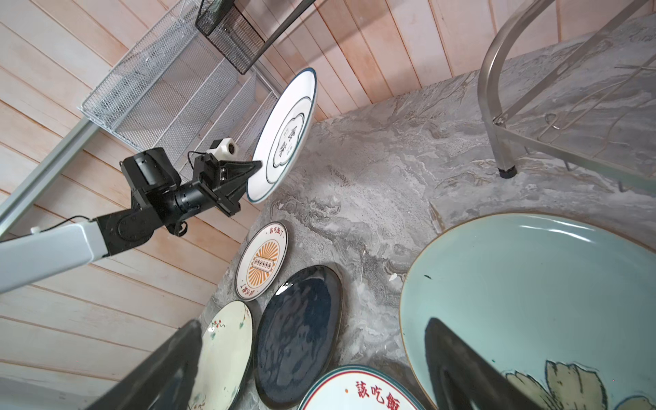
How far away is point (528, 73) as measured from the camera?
334mm

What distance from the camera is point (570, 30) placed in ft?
1.07

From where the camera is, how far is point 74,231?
0.30 m

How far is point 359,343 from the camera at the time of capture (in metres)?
0.30

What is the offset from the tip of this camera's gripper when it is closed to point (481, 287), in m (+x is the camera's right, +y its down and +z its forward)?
(0.170, 0.031, 0.140)

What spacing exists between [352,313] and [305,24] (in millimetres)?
604

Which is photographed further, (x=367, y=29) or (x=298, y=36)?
(x=298, y=36)

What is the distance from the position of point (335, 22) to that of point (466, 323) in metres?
0.58

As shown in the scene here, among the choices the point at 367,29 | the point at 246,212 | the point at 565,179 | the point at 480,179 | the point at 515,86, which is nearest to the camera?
the point at 565,179

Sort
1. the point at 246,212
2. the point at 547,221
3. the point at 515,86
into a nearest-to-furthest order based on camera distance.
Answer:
the point at 547,221 < the point at 515,86 < the point at 246,212

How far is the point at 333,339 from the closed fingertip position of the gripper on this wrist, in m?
0.24

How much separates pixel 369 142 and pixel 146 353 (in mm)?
797

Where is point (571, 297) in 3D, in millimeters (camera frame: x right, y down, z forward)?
(211, 73, 189)

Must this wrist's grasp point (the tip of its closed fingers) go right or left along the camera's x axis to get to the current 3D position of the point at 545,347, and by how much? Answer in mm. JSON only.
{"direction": "right", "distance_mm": 187}

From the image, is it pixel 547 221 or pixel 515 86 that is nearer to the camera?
pixel 547 221

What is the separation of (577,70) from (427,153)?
0.19 m

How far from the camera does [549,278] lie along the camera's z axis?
7.99 inches

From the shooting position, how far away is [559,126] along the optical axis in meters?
0.27

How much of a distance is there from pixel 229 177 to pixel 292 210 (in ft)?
0.74

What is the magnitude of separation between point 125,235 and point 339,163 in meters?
0.42

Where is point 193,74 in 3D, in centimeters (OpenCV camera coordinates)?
(-30.8, -30.2, 58.1)

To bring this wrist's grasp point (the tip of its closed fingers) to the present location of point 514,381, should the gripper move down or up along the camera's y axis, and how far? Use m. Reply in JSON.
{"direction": "down", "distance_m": 0.085}

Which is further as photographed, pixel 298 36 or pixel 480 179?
pixel 298 36

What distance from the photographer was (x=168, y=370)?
2.59 inches

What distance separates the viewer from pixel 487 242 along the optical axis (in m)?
0.25

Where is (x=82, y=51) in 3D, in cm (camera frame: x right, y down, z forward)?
(-52.5, -31.9, 51.8)

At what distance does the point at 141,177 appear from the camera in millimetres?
364
